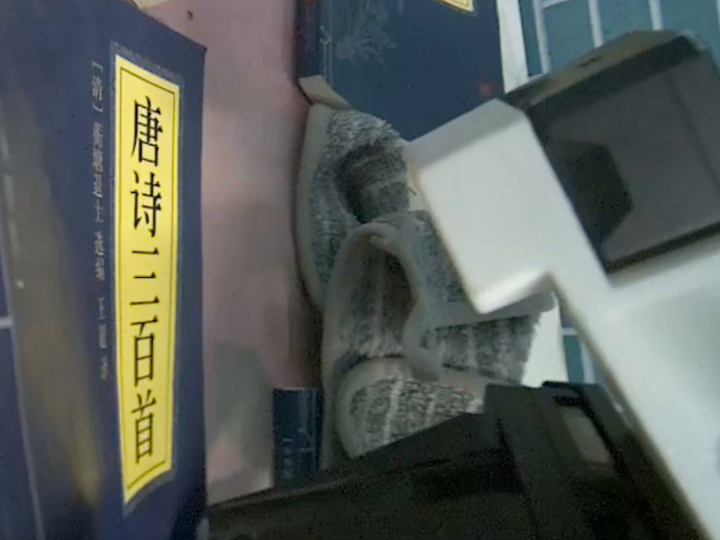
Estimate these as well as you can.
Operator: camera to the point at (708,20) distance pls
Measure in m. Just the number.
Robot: 0.666
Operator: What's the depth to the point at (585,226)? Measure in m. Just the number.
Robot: 0.132
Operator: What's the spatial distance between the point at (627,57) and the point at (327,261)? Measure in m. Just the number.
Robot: 0.149
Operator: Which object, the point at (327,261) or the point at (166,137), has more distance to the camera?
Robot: point at (327,261)
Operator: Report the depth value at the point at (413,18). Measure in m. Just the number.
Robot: 0.336
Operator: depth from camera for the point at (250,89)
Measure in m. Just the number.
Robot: 0.238
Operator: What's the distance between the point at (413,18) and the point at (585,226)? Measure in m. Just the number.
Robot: 0.229
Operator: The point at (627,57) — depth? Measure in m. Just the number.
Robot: 0.135
